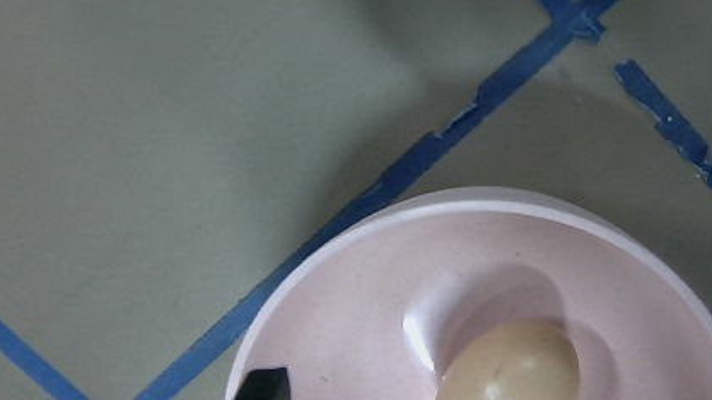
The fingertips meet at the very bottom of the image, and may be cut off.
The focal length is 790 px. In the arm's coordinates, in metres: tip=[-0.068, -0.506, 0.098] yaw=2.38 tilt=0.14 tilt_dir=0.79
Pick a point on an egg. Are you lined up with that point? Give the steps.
Egg: pixel (507, 397)
Where the gripper would land: (505, 215)
Offset right in the picture ≈ 0.000 m
Offset up in the picture ≈ -0.045 m
Picture right, in the arm's axes = (cos(yaw), sin(yaw)) = (cos(2.38), sin(2.38)) = (-0.724, 0.690)
Picture up, in the arm's axes = (-sin(yaw), cos(yaw)) = (-0.690, -0.724)
Move = offset right × picture right + offset up × picture up = 0.000 × (-0.724, 0.690) + (-0.045) × (-0.690, -0.724) = (0.031, 0.033) m
Goal = tip + move = (-0.068, -0.506) + (0.031, 0.033) = (-0.037, -0.473) m
Distance to move = √(0.031² + 0.033²) = 0.045 m
Lined up (within 0.02 m)? 0.045 ≥ 0.02, so no
